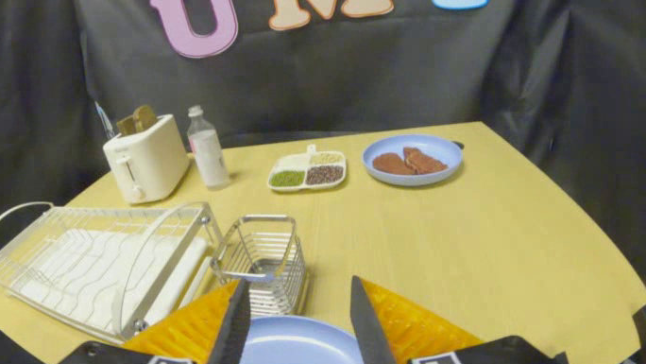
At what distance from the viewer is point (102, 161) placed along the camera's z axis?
3.140ft

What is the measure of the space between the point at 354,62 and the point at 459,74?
0.30m

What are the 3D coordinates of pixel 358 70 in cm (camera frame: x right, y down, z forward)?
(10.3, -35.5, 80.9)

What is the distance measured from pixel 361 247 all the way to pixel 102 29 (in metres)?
1.15

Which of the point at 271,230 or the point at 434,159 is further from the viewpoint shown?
the point at 434,159

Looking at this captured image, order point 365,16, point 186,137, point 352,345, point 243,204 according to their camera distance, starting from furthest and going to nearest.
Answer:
point 186,137 > point 365,16 > point 243,204 > point 352,345

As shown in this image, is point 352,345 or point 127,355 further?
point 352,345

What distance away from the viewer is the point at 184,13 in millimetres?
750

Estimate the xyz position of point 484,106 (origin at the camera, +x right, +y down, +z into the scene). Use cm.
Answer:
(47.2, -24.1, 78.2)

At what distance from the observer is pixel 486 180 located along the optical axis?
51.3cm

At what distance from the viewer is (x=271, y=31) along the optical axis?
773 millimetres

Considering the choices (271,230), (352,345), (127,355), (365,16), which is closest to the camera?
(127,355)

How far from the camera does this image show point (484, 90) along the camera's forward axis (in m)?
0.76

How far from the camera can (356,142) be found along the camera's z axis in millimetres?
742

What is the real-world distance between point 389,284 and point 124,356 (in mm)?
337

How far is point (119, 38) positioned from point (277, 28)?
1.907 ft

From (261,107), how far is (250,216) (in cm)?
63.9

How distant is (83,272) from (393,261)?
50.4 centimetres

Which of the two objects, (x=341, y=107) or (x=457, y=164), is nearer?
(x=457, y=164)

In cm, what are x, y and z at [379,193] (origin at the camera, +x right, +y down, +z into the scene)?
(9.9, 2.3, 53.7)

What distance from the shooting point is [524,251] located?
348mm

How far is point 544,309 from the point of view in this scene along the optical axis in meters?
0.26

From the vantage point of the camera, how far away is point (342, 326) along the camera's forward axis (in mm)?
307
